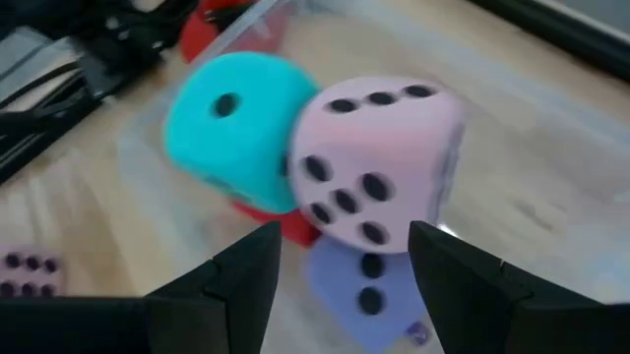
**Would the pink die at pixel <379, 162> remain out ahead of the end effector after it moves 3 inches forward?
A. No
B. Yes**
A

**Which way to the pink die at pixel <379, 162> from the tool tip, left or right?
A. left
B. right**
B

